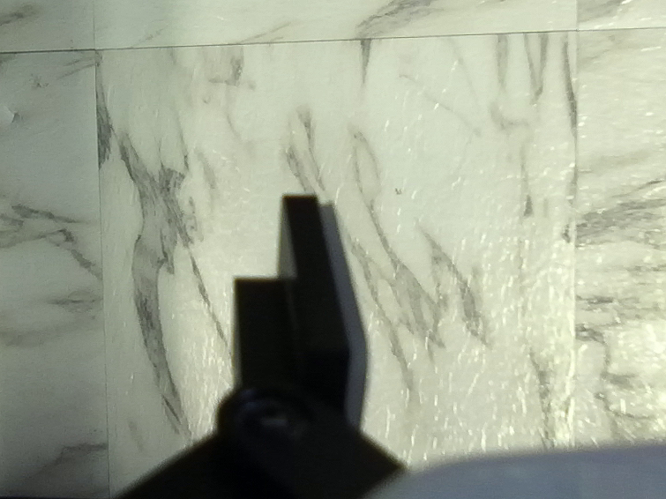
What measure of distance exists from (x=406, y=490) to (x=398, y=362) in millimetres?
566

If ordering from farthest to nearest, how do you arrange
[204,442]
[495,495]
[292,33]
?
[292,33], [204,442], [495,495]

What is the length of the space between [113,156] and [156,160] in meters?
0.030

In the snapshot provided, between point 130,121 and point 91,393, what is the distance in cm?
18.9

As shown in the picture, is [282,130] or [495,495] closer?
[495,495]

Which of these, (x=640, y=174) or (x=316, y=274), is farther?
(x=640, y=174)

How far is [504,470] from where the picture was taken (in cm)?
7.9

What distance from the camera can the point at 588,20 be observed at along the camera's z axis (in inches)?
24.32

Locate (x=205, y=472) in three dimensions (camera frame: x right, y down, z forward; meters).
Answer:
(-0.014, 0.024, 0.101)

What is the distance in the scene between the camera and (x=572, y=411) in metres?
0.642

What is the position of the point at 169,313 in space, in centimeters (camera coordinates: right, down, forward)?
(-11.1, 4.3, 63.6)

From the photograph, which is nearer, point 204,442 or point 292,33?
point 204,442

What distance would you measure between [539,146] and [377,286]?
135 millimetres

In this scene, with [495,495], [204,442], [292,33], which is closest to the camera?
[495,495]

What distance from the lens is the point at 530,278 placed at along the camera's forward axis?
2.078 ft

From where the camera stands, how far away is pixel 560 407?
0.642 m

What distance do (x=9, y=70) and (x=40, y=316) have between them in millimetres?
169

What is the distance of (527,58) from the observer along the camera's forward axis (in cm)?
62.0

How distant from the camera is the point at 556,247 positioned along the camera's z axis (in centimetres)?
63.2

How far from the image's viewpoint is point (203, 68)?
62.1cm

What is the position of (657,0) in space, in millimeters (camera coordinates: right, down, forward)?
(196, -153, 617)

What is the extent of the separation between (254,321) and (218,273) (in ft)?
1.685

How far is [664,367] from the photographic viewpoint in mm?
639
